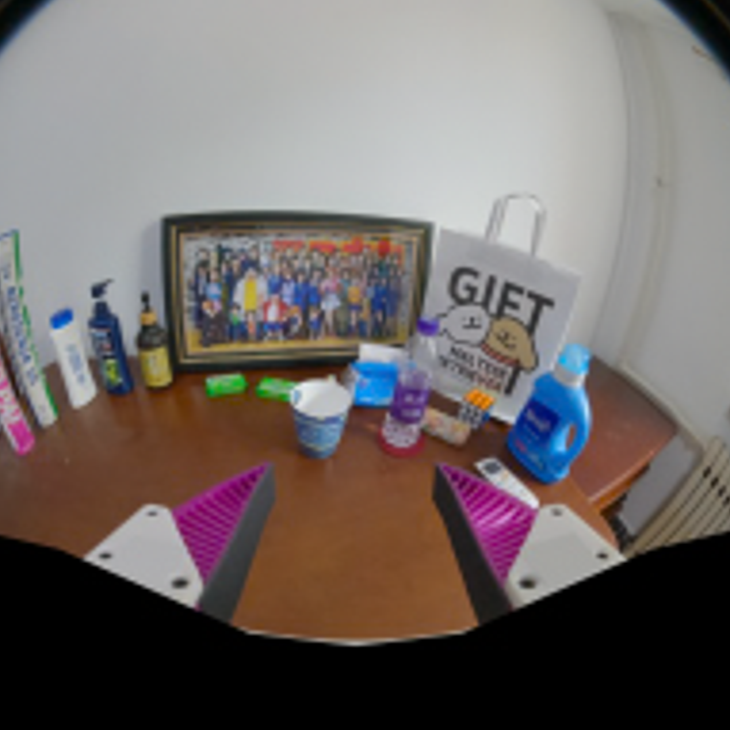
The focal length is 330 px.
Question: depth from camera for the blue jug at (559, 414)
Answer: About 19.0 inches from the camera.

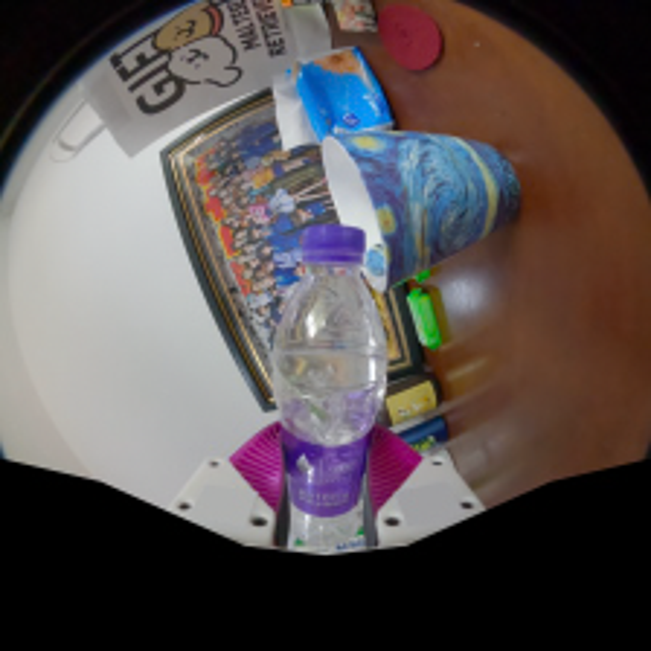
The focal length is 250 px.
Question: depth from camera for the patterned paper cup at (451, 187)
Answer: About 3.6 inches from the camera.

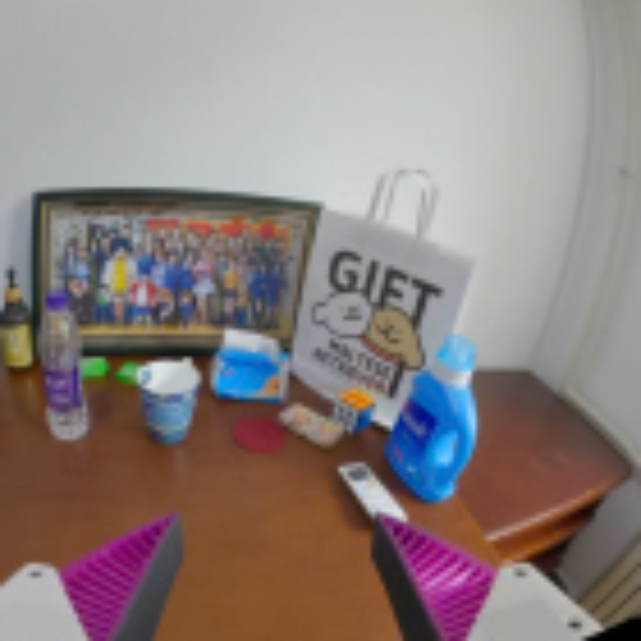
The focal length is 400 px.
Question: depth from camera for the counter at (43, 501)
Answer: About 15.1 inches from the camera.

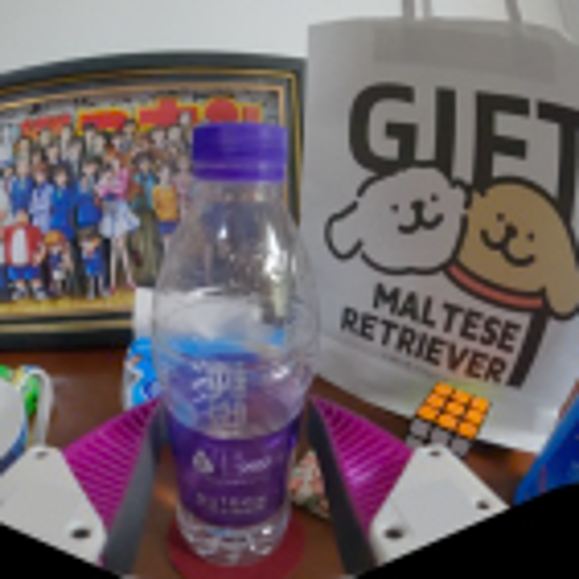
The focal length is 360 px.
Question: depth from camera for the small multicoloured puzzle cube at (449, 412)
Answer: About 9.4 inches from the camera.

